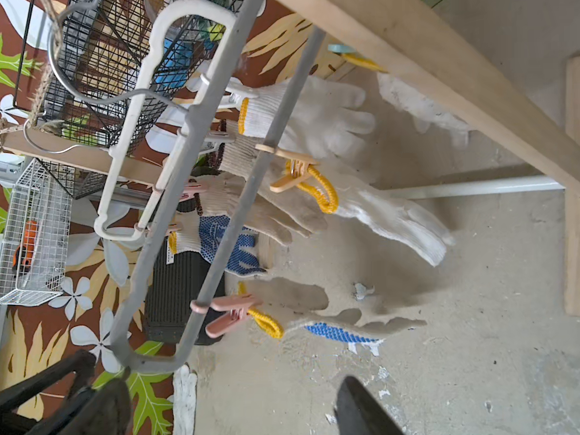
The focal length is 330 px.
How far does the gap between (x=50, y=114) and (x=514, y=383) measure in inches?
29.34

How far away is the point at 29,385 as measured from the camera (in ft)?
0.62

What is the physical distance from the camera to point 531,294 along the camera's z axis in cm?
37.1

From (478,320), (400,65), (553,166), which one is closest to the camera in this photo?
(400,65)

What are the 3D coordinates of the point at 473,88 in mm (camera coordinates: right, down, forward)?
(91, -62, 186)

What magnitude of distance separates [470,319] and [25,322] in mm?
813

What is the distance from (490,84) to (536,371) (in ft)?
0.94

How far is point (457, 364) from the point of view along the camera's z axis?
1.324 feet

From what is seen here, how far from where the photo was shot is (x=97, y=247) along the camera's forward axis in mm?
792

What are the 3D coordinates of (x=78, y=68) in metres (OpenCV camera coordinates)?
(-0.329, -0.218, 0.454)

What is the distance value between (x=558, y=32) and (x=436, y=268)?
25.6 centimetres

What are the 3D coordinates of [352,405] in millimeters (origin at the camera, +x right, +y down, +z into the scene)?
(15, 45, 89)

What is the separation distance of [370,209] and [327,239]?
0.628 ft

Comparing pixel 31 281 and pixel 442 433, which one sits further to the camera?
pixel 31 281

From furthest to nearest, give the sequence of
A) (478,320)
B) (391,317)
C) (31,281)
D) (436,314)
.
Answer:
1. (31,281)
2. (391,317)
3. (436,314)
4. (478,320)

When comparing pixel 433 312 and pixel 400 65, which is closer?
pixel 400 65

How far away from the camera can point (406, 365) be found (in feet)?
1.44

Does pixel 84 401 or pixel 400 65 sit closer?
pixel 400 65

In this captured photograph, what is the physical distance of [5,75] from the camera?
45.9 centimetres

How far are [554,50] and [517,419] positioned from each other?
34.4 cm

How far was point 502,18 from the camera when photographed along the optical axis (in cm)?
42.3

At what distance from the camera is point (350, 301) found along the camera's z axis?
50.3 centimetres

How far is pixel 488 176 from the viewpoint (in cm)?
41.1
